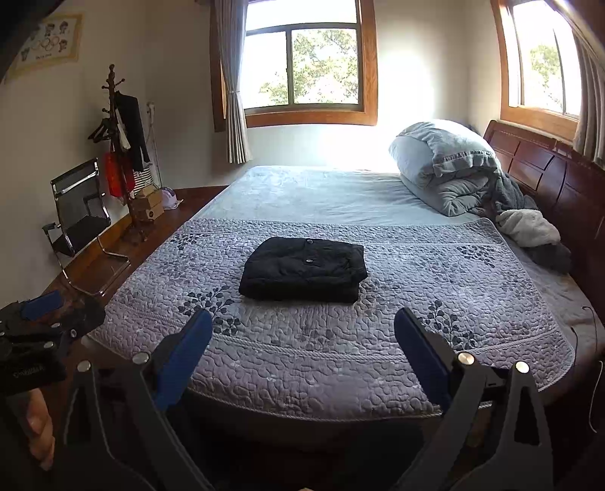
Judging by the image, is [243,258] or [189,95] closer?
[243,258]

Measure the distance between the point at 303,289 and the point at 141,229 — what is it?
6.933ft

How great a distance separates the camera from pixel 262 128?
2.14m

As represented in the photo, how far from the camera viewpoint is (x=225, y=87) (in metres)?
1.79

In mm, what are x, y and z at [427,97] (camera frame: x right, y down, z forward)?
(1250, -1523, 1739)

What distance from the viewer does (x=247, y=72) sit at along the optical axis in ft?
6.15

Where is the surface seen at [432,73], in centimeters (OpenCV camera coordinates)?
(129.9, -175.9, 157.7)

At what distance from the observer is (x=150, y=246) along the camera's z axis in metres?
1.81

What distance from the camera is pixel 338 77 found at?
73.73 inches

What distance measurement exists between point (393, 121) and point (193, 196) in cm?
247.9

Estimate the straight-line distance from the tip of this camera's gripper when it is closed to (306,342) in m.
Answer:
0.42

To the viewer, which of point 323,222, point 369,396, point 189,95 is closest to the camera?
point 369,396

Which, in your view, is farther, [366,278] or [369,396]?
[366,278]

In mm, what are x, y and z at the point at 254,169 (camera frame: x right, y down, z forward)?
(-396, -624, 1757)

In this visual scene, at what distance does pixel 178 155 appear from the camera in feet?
7.71

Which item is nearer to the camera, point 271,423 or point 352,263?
point 271,423

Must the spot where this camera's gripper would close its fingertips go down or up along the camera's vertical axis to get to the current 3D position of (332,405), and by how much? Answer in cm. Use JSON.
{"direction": "down", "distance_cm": 27.0}

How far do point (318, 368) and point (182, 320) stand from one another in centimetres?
37.5

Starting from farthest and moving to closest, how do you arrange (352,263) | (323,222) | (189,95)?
(189,95) > (323,222) > (352,263)

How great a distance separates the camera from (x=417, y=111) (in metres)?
1.85

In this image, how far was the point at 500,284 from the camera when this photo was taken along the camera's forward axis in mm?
574

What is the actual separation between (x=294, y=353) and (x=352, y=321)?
16.4 cm

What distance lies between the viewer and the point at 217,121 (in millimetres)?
2128

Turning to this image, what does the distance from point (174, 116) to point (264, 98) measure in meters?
1.09

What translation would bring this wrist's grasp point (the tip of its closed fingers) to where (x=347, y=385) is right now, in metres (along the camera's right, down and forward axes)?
(0.086, 0.243, 0.275)

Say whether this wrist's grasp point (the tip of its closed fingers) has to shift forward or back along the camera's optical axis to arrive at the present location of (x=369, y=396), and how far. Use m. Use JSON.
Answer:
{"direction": "forward", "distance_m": 0.247}

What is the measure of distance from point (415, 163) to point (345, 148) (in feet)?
3.84
